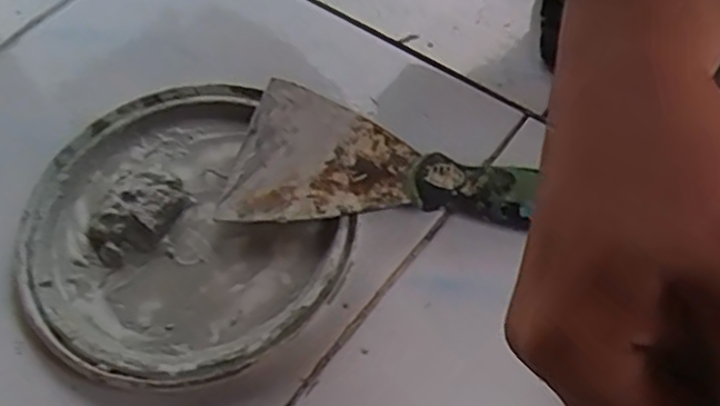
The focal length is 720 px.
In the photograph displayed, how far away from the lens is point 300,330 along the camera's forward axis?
34.0cm

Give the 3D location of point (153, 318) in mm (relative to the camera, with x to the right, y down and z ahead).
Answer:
(-102, 57, 355)

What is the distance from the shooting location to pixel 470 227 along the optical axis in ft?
1.24

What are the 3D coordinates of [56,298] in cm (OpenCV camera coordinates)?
(-15.3, 4.8, 36.1)

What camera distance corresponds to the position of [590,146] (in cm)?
18.3

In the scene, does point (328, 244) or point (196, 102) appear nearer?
point (328, 244)

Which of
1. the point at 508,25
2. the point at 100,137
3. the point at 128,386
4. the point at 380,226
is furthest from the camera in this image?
the point at 508,25

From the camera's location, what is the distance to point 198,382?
0.33 m

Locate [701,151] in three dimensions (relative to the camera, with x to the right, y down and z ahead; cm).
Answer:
(7.8, -1.2, 16.4)

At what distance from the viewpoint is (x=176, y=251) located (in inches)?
14.77

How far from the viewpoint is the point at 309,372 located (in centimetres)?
33.9

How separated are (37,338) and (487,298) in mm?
223

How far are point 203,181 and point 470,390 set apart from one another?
18.2cm

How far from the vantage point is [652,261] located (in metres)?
0.16

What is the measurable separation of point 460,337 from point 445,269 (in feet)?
0.12

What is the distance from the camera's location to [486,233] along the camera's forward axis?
0.38 metres

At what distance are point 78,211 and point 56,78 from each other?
0.20 metres

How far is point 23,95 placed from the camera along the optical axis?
52.3 centimetres

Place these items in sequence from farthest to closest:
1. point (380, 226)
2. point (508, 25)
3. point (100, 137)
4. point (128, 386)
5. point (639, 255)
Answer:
1. point (508, 25)
2. point (100, 137)
3. point (380, 226)
4. point (128, 386)
5. point (639, 255)

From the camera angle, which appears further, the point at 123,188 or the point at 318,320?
the point at 123,188

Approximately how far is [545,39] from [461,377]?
0.850ft

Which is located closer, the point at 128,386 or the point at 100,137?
the point at 128,386

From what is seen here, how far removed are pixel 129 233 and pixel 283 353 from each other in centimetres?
10.8
